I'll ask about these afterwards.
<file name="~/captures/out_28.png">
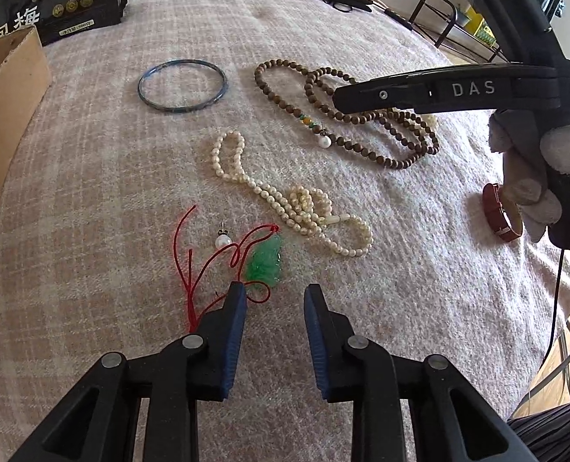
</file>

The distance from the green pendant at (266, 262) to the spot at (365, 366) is three inches.
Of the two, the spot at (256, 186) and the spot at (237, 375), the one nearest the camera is the spot at (237, 375).
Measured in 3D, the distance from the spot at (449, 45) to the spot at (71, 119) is ninety-four inches.
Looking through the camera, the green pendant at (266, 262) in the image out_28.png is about five inches away.
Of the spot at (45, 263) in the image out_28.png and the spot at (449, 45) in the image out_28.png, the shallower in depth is the spot at (45, 263) in the image out_28.png.
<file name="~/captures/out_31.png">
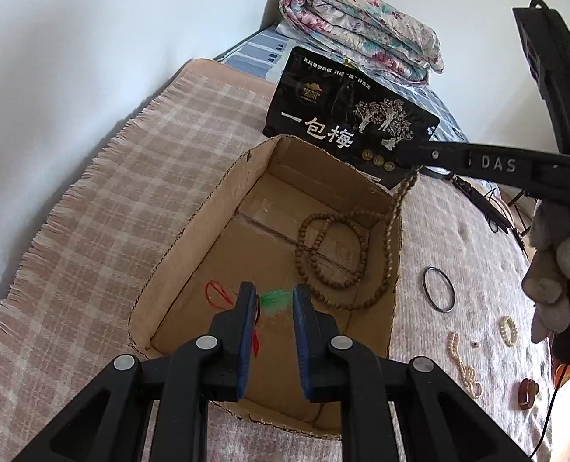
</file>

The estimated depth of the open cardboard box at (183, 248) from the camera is seven inches.
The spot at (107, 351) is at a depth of seven inches.
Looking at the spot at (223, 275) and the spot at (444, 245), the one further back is the spot at (444, 245).
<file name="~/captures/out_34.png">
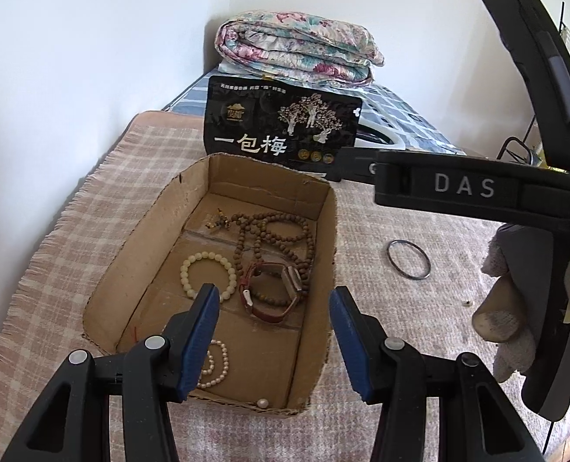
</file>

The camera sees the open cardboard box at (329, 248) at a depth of ten inches.
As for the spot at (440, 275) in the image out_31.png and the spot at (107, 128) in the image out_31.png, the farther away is the spot at (440, 275) in the image out_31.png.
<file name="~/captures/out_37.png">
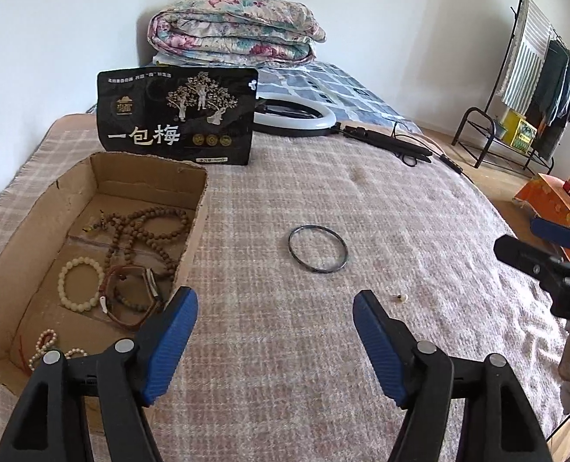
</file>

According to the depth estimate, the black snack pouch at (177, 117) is thirteen inches from the camera.
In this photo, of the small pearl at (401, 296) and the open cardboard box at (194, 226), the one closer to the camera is the open cardboard box.
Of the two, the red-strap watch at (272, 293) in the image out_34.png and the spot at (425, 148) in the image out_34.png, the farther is the spot at (425, 148) in the image out_34.png.
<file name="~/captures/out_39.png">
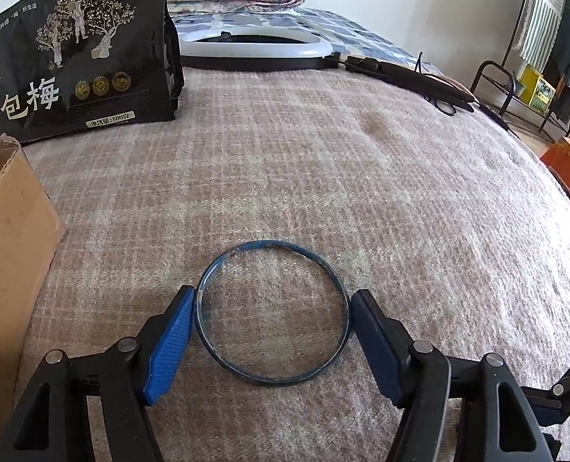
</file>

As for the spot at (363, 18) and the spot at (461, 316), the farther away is the spot at (363, 18).
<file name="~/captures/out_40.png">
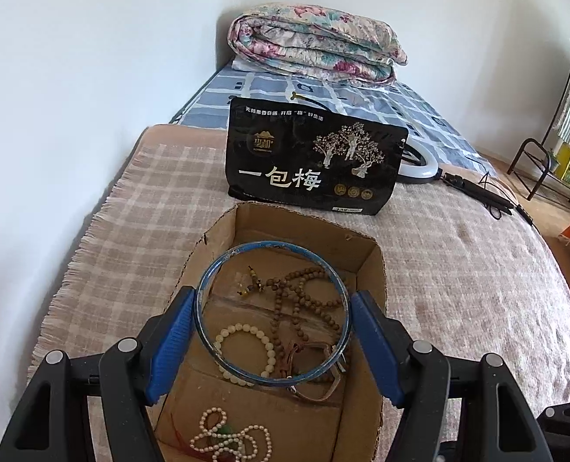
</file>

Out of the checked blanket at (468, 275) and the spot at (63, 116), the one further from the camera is the checked blanket at (468, 275).
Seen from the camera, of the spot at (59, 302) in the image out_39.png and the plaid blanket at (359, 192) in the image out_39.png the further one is the plaid blanket at (359, 192) in the image out_39.png.
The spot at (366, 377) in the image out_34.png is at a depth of three inches.
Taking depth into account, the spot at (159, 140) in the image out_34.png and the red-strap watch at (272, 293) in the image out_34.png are fifteen inches apart.
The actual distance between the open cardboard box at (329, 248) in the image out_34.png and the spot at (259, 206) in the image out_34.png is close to five inches.
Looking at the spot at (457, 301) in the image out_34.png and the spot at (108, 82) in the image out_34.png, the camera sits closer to the spot at (457, 301) in the image out_34.png.
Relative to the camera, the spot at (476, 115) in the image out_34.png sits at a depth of sixty-two inches.
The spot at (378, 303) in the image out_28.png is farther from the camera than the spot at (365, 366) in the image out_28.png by three inches.
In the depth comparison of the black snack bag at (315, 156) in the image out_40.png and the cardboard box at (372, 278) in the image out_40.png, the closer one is the cardboard box.
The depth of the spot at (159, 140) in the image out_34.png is eighteen inches.
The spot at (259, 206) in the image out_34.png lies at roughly fourteen inches from the camera.
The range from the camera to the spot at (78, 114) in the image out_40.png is ten inches.
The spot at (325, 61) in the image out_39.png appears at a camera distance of twelve inches.
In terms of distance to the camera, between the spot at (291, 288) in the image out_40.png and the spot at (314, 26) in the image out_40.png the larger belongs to the spot at (314, 26) in the image out_40.png.
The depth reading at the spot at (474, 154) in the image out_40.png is thirty inches.
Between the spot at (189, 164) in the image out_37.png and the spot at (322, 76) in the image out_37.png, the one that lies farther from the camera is the spot at (322, 76) in the image out_37.png.
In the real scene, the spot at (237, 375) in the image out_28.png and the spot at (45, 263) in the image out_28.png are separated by five inches, point to point.
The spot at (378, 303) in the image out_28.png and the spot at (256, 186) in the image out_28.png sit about four inches from each other.
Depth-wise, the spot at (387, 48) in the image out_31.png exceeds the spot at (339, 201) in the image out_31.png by twenty-two inches.
